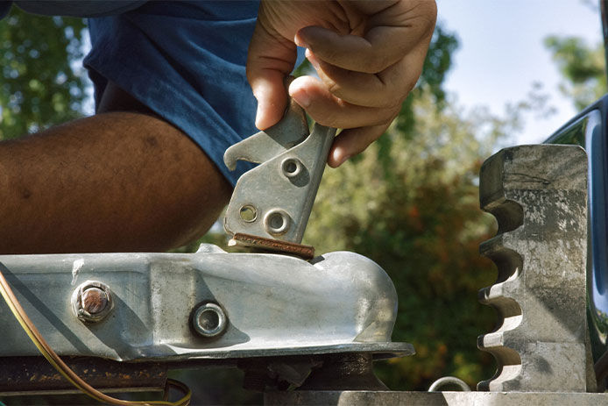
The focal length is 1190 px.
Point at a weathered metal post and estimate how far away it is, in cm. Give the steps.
Location: (537, 267)
Endpoints: (535, 146), (539, 390)
Size in pixels = sqrt((539 - 535)^2 + (390 - 146)^2) = 244 px
True size: about 13.9 cm
Depth = focal length * true size / size in pixels = 1190 * 13.9 / 244 = 67.8 cm
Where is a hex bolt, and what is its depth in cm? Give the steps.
Location: (92, 302)
Endpoints: (79, 319), (104, 283)
Size in pixels = sqrt((104 - 79)^2 + (319 - 283)^2) = 44 px
True size: about 2.4 cm
Depth = focal length * true size / size in pixels = 1190 * 2.4 / 44 = 64.9 cm
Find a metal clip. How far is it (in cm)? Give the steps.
Location: (277, 182)
Endpoints: (252, 244), (303, 110)
Size in pixels = sqrt((303 - 252)^2 + (244 - 110)^2) = 143 px
True size: about 8.6 cm
Depth = focal length * true size / size in pixels = 1190 * 8.6 / 143 = 71.6 cm
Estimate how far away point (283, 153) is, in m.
0.723
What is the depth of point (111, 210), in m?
0.811
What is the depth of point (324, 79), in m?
0.706
